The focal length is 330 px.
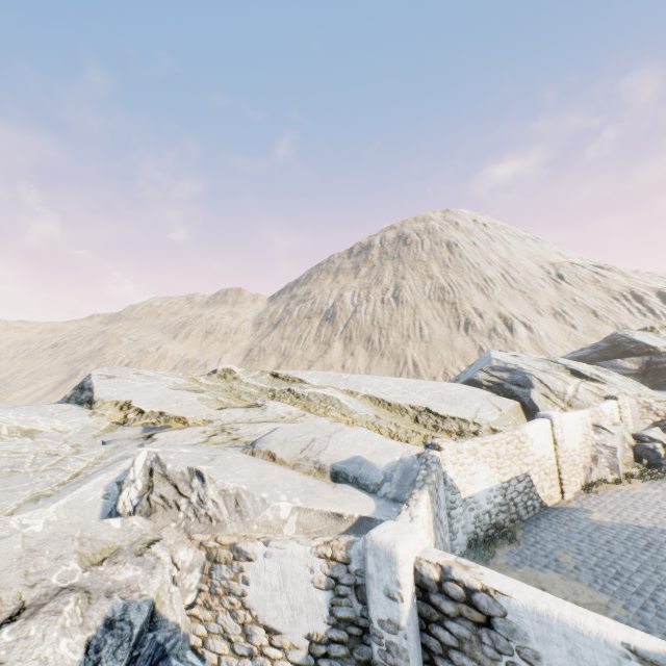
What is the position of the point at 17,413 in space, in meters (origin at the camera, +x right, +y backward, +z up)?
(-10.40, -10.97, -2.66)

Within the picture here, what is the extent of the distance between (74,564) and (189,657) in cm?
203

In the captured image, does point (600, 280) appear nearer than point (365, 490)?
No

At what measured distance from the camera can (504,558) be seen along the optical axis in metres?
9.37

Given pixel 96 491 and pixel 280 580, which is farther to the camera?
pixel 96 491

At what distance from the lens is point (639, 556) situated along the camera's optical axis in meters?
8.97

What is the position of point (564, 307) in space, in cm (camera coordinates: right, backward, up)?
(3742, -5381, 412)

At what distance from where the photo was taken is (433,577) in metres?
4.24

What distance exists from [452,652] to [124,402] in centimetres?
1294

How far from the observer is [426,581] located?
4301mm

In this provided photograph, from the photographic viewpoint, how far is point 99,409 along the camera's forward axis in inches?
482

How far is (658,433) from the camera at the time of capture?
15.6 metres

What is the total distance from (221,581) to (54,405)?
39.4 ft

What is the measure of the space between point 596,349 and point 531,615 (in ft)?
115

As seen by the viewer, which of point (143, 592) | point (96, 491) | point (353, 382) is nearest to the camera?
point (143, 592)

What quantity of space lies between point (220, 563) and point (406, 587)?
10.3 ft

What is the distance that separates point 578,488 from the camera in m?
13.5

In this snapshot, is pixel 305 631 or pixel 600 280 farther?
pixel 600 280

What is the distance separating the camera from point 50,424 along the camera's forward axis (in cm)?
1088

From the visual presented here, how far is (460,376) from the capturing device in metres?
28.0

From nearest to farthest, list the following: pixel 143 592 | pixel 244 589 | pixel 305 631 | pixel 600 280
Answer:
1. pixel 143 592
2. pixel 305 631
3. pixel 244 589
4. pixel 600 280

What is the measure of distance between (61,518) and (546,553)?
12.1m

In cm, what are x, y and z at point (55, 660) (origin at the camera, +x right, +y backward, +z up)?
(-301, -361, -355)
